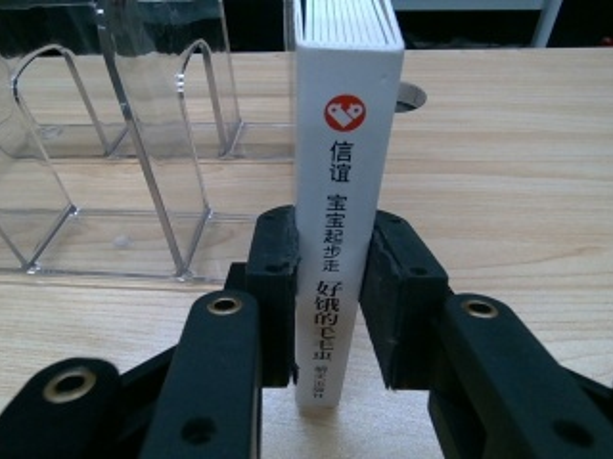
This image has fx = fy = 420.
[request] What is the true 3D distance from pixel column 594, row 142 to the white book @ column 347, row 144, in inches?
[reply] 10.3 in
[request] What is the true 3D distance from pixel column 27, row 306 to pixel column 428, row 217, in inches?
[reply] 8.0 in
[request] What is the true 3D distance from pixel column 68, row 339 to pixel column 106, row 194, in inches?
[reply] 4.0 in
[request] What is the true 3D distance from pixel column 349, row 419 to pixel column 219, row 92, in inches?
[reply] 7.5 in
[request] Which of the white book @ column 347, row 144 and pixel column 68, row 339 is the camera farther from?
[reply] pixel column 68, row 339
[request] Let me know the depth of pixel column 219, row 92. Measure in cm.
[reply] 24.7 cm
